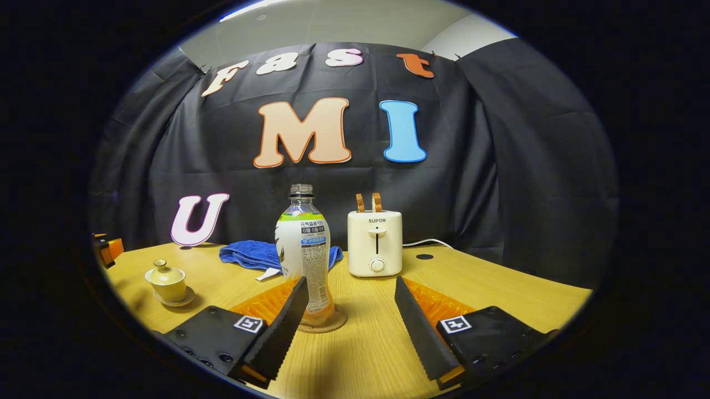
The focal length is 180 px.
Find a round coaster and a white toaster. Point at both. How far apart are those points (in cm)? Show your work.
Round coaster: pixel (336, 320), depth ≈ 21.2 cm
White toaster: pixel (373, 226), depth ≈ 38.3 cm
Gap in the image plane ≈ 15.7 cm
Depth gap = 38.3 - 21.2 = 17.1 cm
Total distance = √(gap in the image plane² + depth gap²) = √(15.7² + 17.1²) = 23.2 cm
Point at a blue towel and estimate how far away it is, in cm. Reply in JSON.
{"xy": [255, 254], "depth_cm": 49.7}
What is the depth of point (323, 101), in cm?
66.8
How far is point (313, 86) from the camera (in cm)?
67.9
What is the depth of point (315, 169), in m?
0.703
